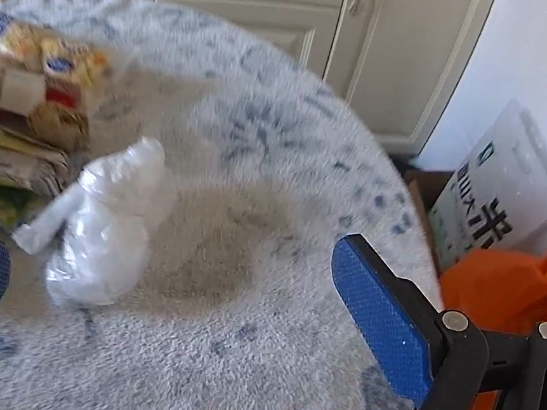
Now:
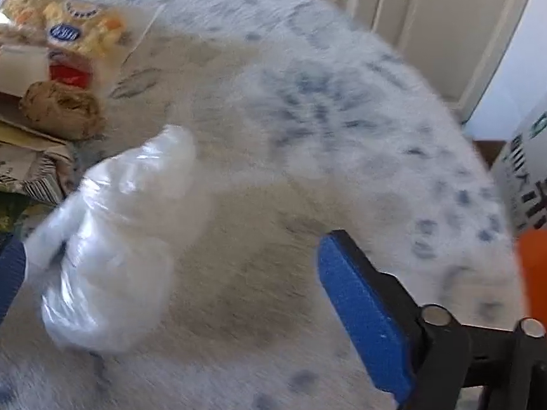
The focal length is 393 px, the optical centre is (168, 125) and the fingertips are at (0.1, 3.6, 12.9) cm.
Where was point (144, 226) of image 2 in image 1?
[128, 207]
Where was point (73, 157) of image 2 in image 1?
[66, 163]
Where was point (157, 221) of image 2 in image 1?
[138, 203]
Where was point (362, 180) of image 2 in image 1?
[294, 186]
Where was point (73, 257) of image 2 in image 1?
[74, 228]
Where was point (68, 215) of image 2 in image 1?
[70, 198]
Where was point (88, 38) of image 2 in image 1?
[78, 70]
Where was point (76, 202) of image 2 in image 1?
[75, 189]
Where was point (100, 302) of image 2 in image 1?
[95, 261]
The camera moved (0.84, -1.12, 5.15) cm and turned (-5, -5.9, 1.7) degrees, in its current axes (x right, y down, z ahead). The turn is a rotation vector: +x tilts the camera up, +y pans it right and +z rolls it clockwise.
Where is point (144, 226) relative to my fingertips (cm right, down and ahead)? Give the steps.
Same point in image 1: (128, 207)
Lens distortion: small
Corrected for the turn = (128, 207) rotated by (5, 5.9, -1.7) degrees = (171, 172)
Parallax in y = 172 - 226 = -54 px
Pixels from centre = 172 - 125 = 47 px
Depth = (focal length × move down - pixels from centre × move ahead) / parallax = (393 × (-1.12) - 47 × 5.15) / (-54) = (-440.16 - 242.05) / (-54) = -682.21 / (-54) = 12.6 cm
Right of the camera = (x - centre x) × depth / focal length = (144 - 168) × 12.6 / 393 = -0.8 cm
Down from the camera = (y - centre y) × depth / focal length = (226 - 125) × 12.6 / 393 = 3.2 cm
Offset = (right, down, depth) - fingertips = (-0.8, 3.2, 12.6) - (0.1, 3.6, 12.9) = (-0.9, -0.4, -0.3) cm
Is that point where the fingertips would close? yes
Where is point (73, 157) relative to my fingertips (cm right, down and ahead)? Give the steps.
Same point in image 1: (66, 163)
Lens distortion: small
Corrected for the turn = (66, 163) rotated by (5, 5.9, -1.7) degrees = (109, 130)
Parallax in x = 109 - 73 = 36 px
Pixels from centre = 109 - 168 = -59 px
Depth = (focal length × move right - pixels from centre × move ahead) / parallax = (393 × 0.84 - (-59) × 5.15) / 36 = (330.12 - (-303.85)) / 36 = 633.97 / 36 = 17.6 cm
Right of the camera = (x - centre x) × depth / focal length = (73 - 168) × 17.6 / 393 = -4.3 cm
Down from the camera = (y - centre y) × depth / focal length = (157 - 125) × 17.6 / 393 = 1.4 cm
Offset = (right, down, depth) - fingertips = (-4.3, 1.4, 17.6) - (0.1, 3.6, 12.9) = (-4.4, -2.2, 4.7) cm
Is that point where the fingertips would close? no
